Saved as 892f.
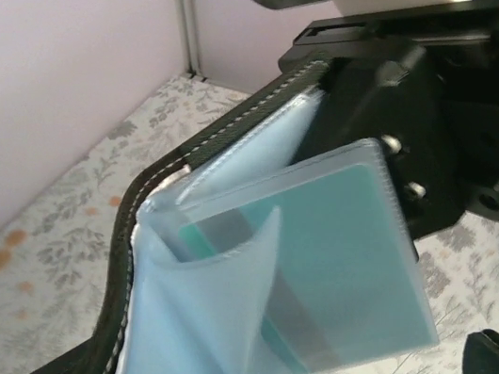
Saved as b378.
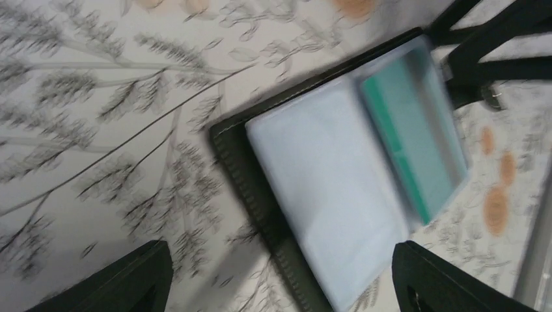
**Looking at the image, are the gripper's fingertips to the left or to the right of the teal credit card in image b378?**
left

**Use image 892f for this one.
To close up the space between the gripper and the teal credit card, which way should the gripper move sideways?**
right

